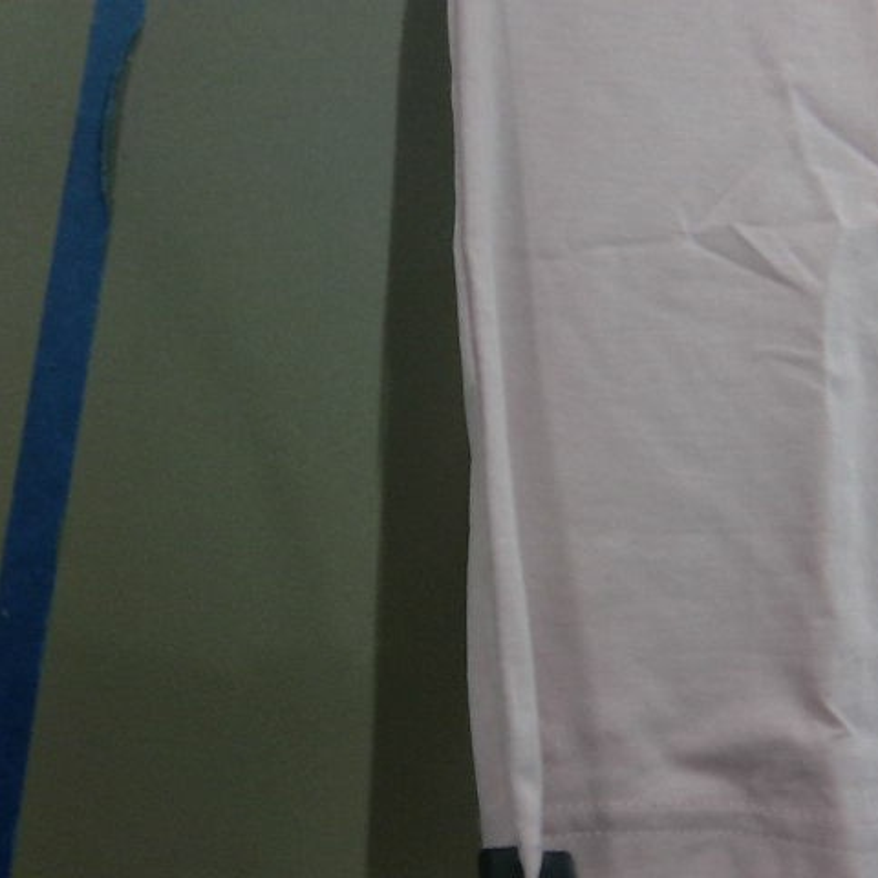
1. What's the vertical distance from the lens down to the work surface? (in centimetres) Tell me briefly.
The camera is at 18.1 centimetres.
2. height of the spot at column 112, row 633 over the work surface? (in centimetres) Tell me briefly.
It's 0.0 centimetres up.
